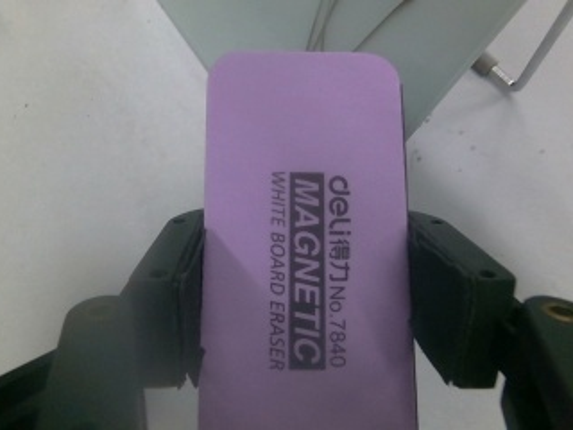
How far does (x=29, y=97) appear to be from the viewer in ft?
0.657

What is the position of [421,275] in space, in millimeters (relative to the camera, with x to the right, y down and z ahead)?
(27, 12, 81)

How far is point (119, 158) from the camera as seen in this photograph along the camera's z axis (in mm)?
187

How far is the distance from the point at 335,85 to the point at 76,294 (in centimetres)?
13.4

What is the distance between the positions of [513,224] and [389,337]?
139 mm

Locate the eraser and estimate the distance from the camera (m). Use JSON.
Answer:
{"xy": [305, 242], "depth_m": 0.082}

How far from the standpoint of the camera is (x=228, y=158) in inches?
3.33

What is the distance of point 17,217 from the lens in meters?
0.169

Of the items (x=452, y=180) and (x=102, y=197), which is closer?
(x=102, y=197)

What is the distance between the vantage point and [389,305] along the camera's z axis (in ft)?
0.267

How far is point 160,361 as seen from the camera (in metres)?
0.070

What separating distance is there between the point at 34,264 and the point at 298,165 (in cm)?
13.7

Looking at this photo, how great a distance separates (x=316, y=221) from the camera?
8.3 cm

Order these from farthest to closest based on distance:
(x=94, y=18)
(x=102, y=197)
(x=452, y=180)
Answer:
1. (x=94, y=18)
2. (x=452, y=180)
3. (x=102, y=197)

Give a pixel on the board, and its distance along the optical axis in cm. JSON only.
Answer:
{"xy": [355, 36], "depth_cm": 13.8}

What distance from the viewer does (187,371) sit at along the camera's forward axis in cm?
7.3

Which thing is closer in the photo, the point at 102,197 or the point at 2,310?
the point at 2,310

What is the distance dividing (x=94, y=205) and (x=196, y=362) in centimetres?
12.5

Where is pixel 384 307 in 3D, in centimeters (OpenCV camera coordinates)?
(2.0, 1.9, 8.1)
